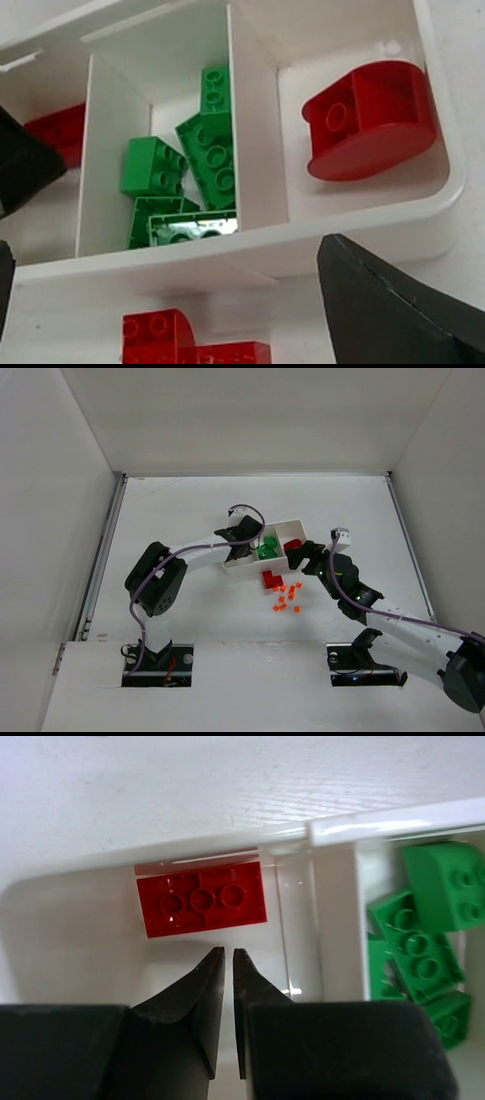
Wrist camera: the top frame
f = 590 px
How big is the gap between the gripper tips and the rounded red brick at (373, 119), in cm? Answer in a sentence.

The fingertips are 13.6 centimetres from the rounded red brick at (373, 119).

